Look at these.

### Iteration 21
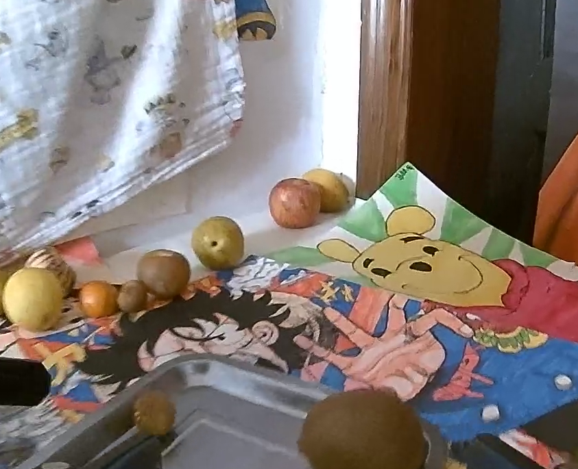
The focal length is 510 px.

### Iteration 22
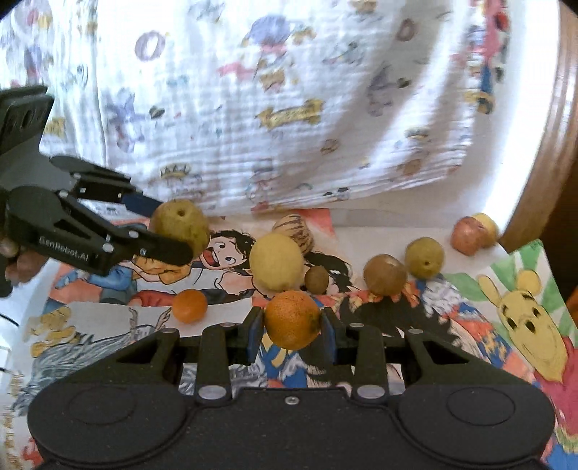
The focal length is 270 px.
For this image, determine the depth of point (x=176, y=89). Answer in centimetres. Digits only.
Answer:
22.1
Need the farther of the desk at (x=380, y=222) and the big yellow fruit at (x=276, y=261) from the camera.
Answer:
desk
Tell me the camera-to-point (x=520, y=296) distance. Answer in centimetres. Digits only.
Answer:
31.2
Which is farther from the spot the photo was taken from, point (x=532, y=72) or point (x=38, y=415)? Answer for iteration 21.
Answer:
point (x=532, y=72)
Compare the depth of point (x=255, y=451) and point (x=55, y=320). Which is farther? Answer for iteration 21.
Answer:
point (x=55, y=320)
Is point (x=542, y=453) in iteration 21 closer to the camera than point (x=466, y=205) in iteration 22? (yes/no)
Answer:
Yes.
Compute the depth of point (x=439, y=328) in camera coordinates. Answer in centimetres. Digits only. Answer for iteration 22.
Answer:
26.3
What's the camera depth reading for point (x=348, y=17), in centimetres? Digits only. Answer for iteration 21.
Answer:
63.5
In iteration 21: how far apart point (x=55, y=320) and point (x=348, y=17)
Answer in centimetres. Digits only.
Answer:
50.6
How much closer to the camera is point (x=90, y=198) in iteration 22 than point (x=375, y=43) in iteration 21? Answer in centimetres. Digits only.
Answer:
43.2
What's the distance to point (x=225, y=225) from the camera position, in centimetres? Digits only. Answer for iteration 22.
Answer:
35.3
